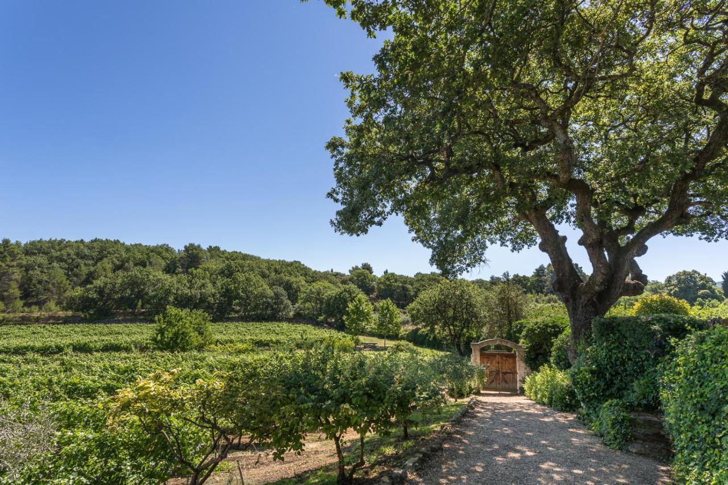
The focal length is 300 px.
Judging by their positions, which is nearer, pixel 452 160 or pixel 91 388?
pixel 452 160

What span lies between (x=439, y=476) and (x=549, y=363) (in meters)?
10.5

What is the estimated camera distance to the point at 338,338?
28.0 meters

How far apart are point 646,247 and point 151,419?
10.7m

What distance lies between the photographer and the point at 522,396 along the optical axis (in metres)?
11.8

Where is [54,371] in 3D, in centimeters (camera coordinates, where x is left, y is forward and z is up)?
(1145, 1123, -478)

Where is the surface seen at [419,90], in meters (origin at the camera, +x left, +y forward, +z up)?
(-1.13, 6.19, 3.11)

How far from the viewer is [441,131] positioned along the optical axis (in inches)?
253

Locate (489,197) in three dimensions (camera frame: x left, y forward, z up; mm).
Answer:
(-3236, 7793, 1154)

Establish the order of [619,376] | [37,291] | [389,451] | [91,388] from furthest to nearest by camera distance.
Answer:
[37,291], [91,388], [619,376], [389,451]

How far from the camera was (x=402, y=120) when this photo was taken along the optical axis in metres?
6.26

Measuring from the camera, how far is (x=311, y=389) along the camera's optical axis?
4000 millimetres

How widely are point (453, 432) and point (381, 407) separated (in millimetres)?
2879

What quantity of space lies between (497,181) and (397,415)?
596cm

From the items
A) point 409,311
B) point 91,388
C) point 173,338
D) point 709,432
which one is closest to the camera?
point 709,432

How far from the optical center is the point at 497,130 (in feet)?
24.7

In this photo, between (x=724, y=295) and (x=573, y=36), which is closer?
(x=573, y=36)

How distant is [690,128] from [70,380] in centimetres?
1755

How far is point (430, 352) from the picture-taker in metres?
24.4

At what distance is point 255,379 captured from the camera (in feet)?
13.4

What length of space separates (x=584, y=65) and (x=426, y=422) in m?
8.48

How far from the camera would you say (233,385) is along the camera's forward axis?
3.98m
